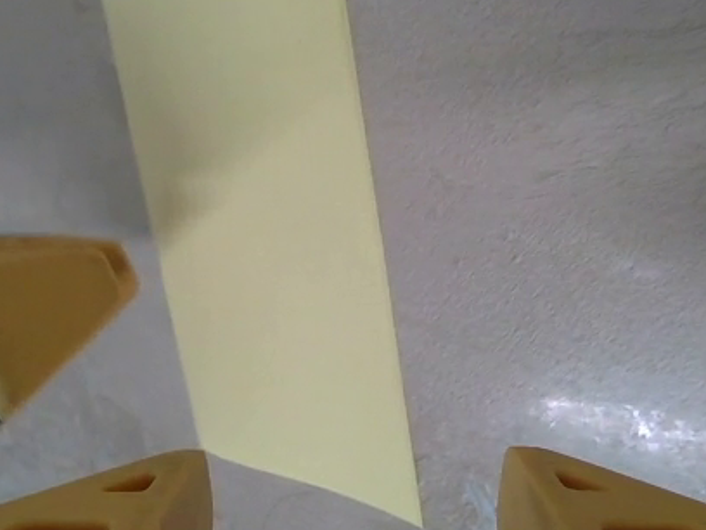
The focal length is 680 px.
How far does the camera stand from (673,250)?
117 millimetres

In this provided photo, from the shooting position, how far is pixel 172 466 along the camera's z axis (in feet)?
0.279

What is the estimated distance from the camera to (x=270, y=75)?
17.2cm

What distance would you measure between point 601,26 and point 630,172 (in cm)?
2.5

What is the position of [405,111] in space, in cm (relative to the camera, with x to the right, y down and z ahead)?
(1.1, -3.3, 14.7)

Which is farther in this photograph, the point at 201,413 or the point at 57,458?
the point at 57,458

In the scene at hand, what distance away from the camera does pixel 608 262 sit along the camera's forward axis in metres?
0.126

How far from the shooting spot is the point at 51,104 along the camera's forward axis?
0.263 meters

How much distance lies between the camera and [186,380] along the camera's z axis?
25.4cm

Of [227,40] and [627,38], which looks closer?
[627,38]

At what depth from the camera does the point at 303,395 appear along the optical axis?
8.07 inches

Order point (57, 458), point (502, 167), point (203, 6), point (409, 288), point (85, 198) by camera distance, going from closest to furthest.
1. point (502, 167)
2. point (409, 288)
3. point (203, 6)
4. point (85, 198)
5. point (57, 458)

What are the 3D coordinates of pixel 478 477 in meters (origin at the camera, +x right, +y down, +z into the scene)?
(0.030, 0.051, 0.166)

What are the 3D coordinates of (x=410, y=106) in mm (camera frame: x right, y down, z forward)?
(12, -34, 145)

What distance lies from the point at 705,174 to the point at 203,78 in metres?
0.135

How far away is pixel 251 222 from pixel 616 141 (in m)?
0.110

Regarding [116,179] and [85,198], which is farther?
[85,198]

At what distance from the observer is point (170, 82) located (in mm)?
203

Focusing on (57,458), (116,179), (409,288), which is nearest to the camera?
(409,288)

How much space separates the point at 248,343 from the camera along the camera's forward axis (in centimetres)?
21.7

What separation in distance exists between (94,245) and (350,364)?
77mm

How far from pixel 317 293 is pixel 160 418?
0.128 metres

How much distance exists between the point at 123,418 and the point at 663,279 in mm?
252
